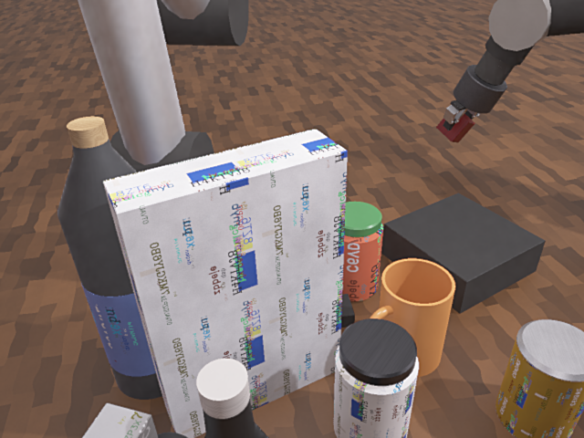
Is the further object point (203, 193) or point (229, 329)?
point (229, 329)

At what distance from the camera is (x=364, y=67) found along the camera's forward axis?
154.3 centimetres

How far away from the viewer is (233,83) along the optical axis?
4.775ft

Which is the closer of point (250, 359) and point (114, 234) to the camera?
point (114, 234)

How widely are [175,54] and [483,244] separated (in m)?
1.404

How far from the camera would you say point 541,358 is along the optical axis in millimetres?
445

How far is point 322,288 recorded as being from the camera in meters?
0.491

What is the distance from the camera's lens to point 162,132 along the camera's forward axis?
56.3 centimetres

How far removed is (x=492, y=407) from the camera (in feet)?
1.735

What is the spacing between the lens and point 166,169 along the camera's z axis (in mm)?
400

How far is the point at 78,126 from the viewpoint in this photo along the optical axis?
40.9cm

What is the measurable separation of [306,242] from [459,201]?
0.410 m

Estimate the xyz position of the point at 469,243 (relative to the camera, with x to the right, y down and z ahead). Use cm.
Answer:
(24.5, 3.3, 68.0)

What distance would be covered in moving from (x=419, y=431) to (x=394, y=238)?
28.2 centimetres

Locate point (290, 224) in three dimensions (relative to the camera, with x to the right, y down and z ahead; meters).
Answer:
(-0.001, 0.005, 0.429)

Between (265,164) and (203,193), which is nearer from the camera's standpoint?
(203,193)

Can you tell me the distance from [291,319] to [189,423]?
0.147 m
